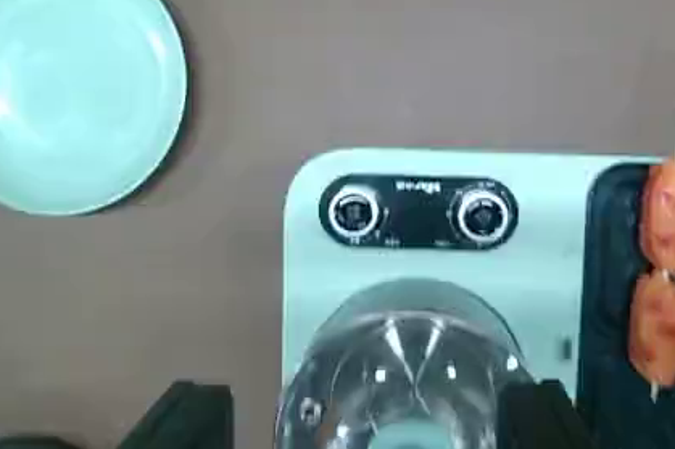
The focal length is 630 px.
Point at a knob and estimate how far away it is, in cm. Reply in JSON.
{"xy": [356, 203], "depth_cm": 42.7}
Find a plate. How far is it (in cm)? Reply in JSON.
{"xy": [52, 63], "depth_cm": 48.1}
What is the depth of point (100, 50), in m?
0.48
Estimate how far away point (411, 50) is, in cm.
47.8
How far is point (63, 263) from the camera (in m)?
0.49
